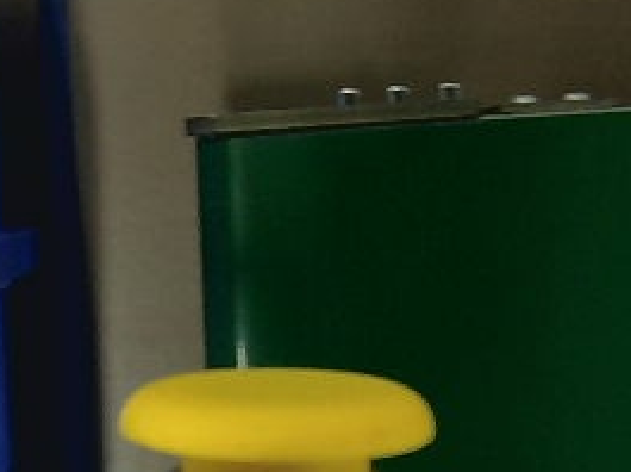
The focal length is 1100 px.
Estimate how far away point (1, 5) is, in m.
0.37
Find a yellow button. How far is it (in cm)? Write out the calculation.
Location: (275, 437)
Opposite edges: (127, 438), (432, 438)
Size in pixels = 432 - 127 = 305 px
Real size ~ 4.0 cm
Distance = focal length * real size / size in pixels = 1100 * 4.0 / 305 = 14.4 cm
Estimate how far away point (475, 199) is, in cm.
31.4
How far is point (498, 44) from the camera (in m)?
0.37
